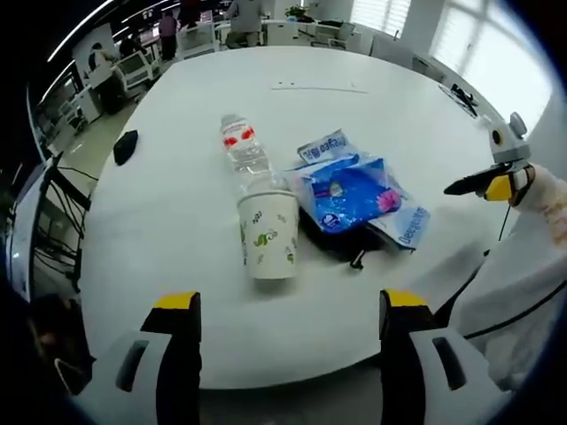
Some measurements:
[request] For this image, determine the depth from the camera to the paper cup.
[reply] 17.4 cm, roughly.
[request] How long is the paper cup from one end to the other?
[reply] Roughly 8.1 cm.
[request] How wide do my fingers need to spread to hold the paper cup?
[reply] It's about 5.5 cm across.
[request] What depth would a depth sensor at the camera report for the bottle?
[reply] Approximately 27.2 cm.
